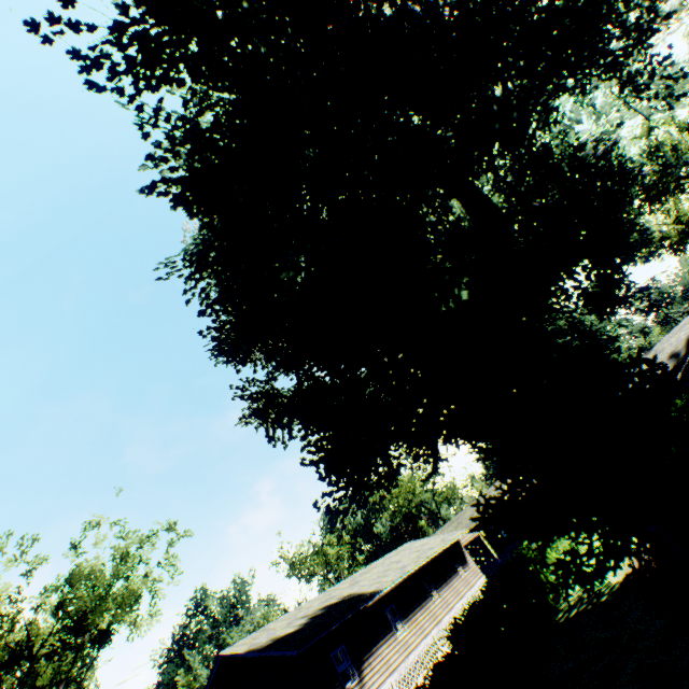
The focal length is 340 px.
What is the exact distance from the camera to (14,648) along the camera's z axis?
19922 mm

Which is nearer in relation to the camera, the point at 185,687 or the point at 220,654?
the point at 220,654

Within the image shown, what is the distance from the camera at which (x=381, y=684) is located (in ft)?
59.3

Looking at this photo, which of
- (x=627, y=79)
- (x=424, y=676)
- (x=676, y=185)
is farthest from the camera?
(x=676, y=185)

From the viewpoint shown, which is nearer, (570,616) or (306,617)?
(570,616)

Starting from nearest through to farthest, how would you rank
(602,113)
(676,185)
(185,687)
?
1. (602,113)
2. (676,185)
3. (185,687)

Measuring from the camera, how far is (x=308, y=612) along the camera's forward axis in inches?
846

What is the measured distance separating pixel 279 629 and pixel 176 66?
26.1 m

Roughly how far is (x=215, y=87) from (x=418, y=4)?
6.37m

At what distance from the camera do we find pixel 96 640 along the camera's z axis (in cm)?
2525

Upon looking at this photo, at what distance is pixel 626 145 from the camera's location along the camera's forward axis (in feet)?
61.3

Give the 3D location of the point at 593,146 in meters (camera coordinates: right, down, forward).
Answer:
(12.66, -10.04, 17.50)

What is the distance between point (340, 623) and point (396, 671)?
3900 mm

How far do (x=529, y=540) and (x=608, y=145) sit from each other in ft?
60.1

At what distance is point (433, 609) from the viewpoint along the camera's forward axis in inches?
939

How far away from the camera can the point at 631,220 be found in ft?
60.3

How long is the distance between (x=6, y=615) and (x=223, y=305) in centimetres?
2121

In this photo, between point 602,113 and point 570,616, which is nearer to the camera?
point 570,616

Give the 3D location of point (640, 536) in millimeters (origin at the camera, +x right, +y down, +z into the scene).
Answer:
(8726, 5674, 10172)

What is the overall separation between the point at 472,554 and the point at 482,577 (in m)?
10.2

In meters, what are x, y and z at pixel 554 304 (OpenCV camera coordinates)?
(12.21, -2.34, 19.98)

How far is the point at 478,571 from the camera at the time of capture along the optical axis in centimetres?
3005

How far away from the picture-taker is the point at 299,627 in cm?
1902
